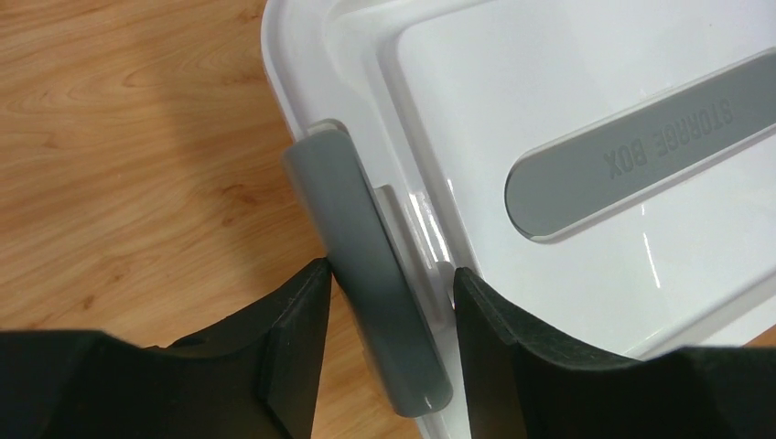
<question>Along the tool's pointing axis, how far past the tip is the white lid, in centimeters? No need to be exact. Number only.</question>
<answer>5</answer>
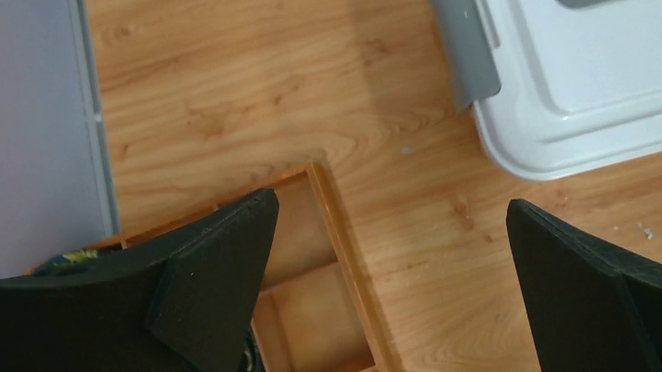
<question>Along the tool's pointing axis, how far past the tip is the white lid near (638, 74), in centimeters? No need to be exact. Number only.</question>
<answer>10</answer>
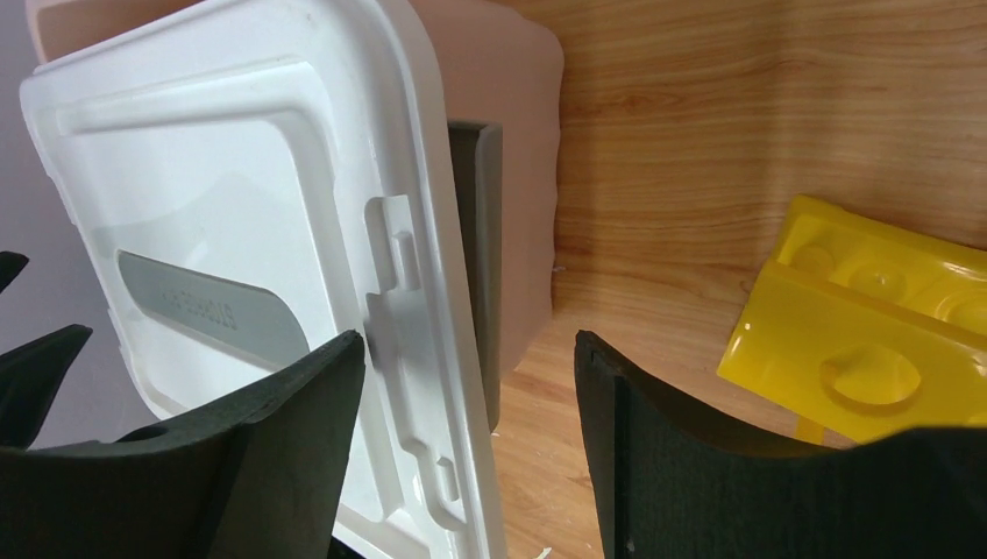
<question>Along the tool's pointing axis, how far past the tip is the white lid, in centimeters? No need to be exact. Number only.</question>
<answer>5</answer>
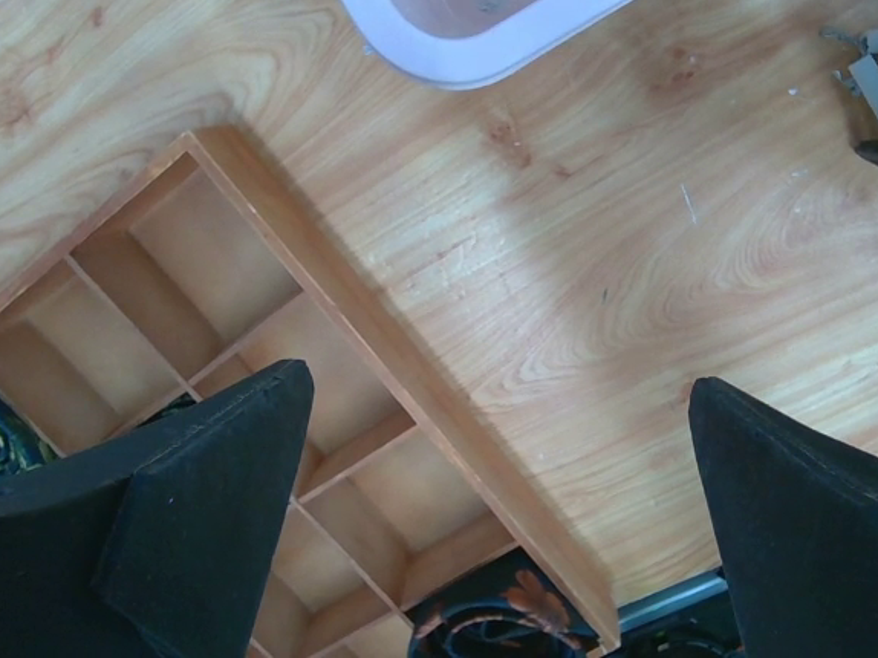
<question>Along the tool's pointing axis, how far past the tip is the wooden divided tray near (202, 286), in centimeters? No need to be exact. Number only.</question>
<answer>15</answer>
